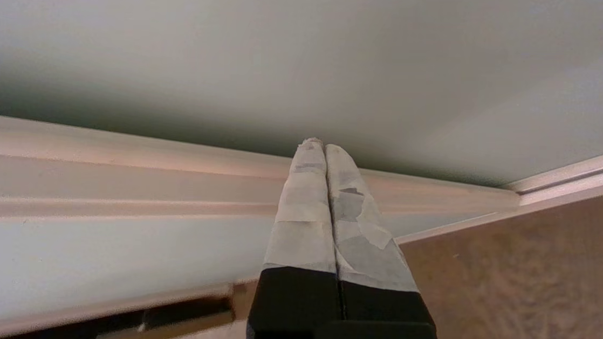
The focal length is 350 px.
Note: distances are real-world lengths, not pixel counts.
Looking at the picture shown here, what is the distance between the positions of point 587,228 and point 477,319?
0.884 ft

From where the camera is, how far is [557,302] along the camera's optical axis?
0.643 metres

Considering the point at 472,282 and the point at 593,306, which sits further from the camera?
the point at 472,282

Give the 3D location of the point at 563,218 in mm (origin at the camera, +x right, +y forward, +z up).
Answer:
(483, 651, -90)

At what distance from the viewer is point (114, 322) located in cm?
103.3

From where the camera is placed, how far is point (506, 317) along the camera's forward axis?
0.691 m

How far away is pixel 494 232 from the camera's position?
0.721 m

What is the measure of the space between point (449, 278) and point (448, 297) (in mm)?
42

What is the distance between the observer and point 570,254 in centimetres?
63.9

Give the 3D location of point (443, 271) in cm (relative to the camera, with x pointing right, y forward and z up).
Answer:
(31.6, 77.9, -22.8)

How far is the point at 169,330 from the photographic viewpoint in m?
1.075

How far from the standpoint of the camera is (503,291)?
0.700m

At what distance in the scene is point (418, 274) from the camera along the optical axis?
814 millimetres

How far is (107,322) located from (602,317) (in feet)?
3.923

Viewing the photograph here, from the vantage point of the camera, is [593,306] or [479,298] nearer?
[593,306]

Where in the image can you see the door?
(288, 48)

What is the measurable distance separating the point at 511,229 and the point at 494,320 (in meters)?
0.187
